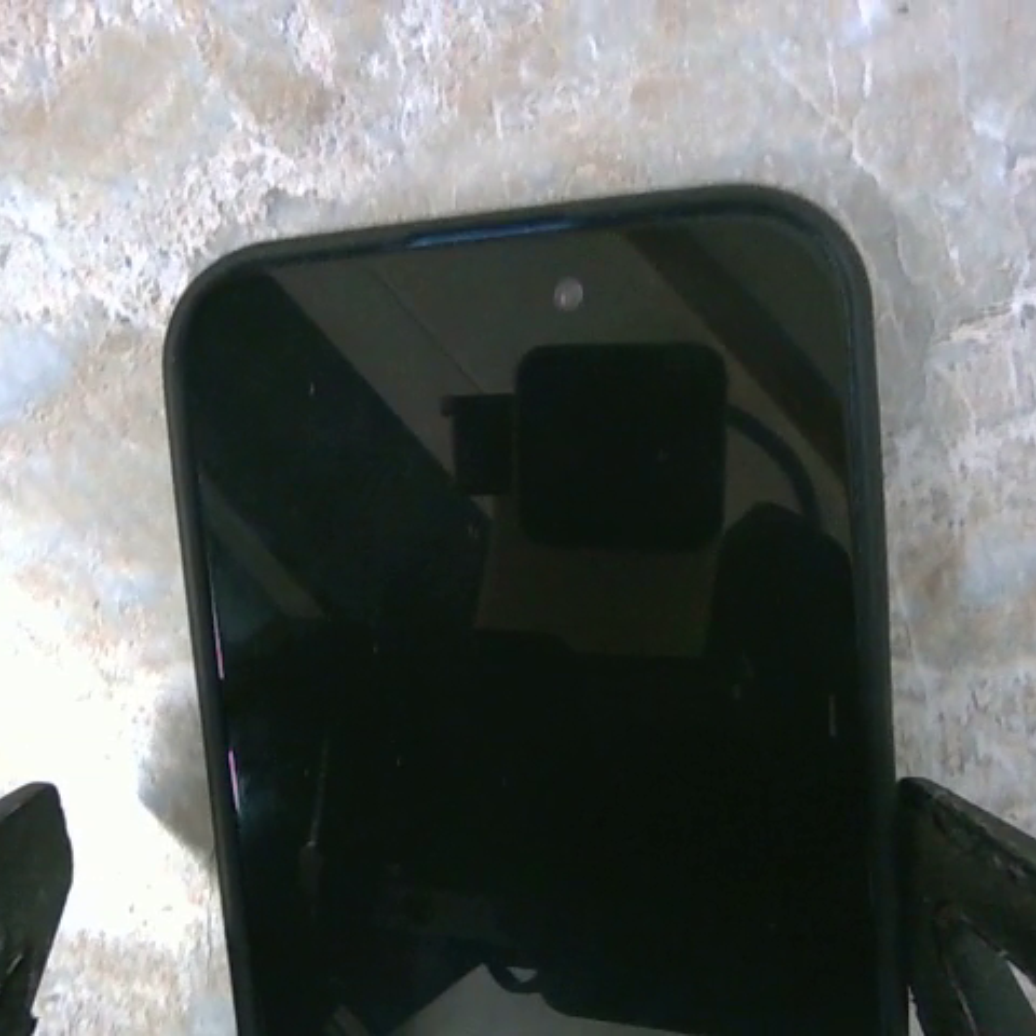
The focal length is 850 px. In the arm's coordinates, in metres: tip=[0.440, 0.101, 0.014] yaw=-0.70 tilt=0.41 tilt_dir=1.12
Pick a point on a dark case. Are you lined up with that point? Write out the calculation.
Dark case: at (197, 648)
Spot straight below the gripper: (476, 824)
Offset right in the image ≈ -0.035 m
Offset up in the image ≈ 0.019 m
Image right, in the arm's axes = (cos(yaw), sin(yaw)) = (cos(-0.70), sin(-0.70)) = (0.765, -0.644)
Image up, in the arm's axes = (-sin(yaw), cos(yaw)) = (0.644, 0.765)
Move = offset right * image right + offset up * image up = -0.035 * (0.765, -0.644) + 0.019 * (0.644, 0.765) = (-0.015, 0.037) m
New position = tip + move = (0.440, 0.101) + (-0.015, 0.037) = (0.425, 0.138) m
Length of the move = sqrt((-0.015)^2 + 0.037^2) = 0.040 m
Lined up (within 0.02 m)? 0.040 >= 0.02, so no
